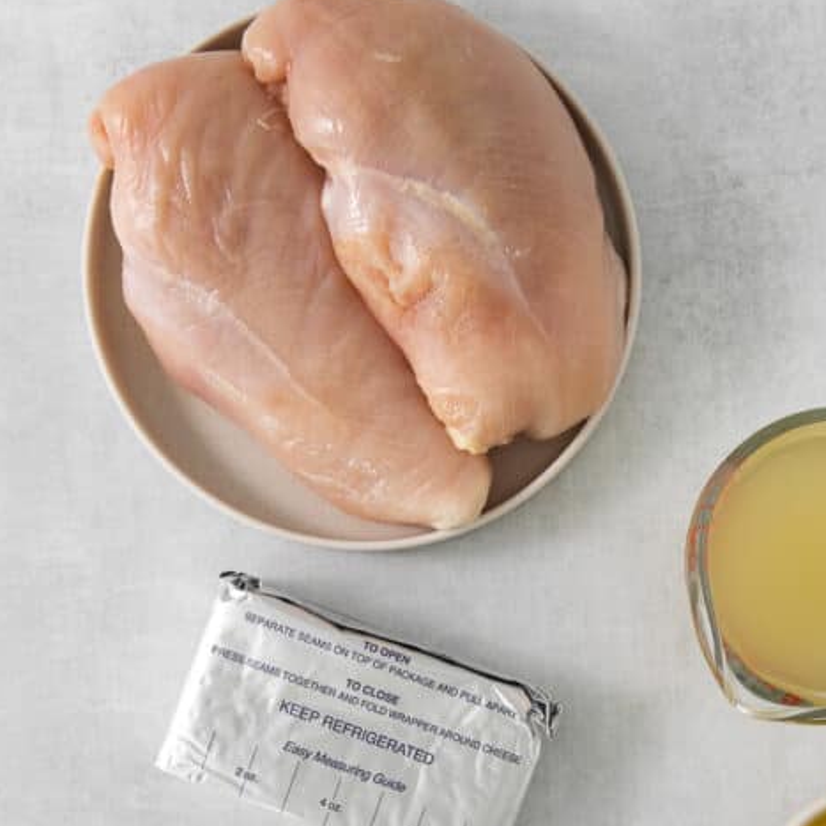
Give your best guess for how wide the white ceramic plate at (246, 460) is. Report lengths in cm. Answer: approx. 16.9 cm
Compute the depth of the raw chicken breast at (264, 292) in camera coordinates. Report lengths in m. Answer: approx. 0.620 m
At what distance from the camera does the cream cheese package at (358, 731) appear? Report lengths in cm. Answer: approx. 65.8 cm
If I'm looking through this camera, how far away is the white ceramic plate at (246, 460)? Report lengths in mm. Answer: approx. 658 mm
